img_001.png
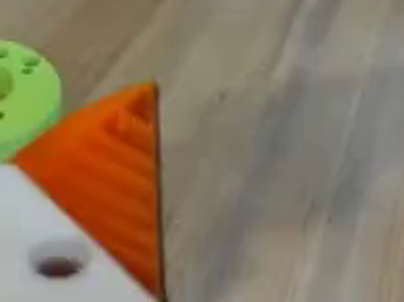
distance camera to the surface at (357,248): 37.8 cm.
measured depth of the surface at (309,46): 50.0 cm.
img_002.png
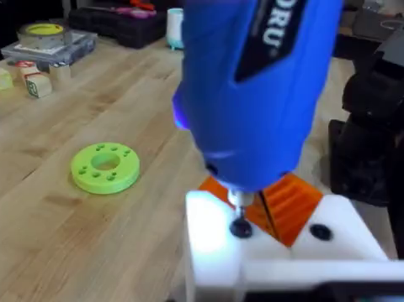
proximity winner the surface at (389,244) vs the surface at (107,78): The surface at (389,244).
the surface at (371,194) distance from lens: 42.2 cm.
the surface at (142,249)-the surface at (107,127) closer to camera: The surface at (142,249).
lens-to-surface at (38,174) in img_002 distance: 38.6 cm.
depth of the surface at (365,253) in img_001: 37.7 cm.
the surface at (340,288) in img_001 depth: 35.9 cm.
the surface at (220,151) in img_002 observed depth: 9.5 cm.
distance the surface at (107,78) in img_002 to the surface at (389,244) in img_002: 55.6 cm.
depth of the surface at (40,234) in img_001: 10.5 cm.
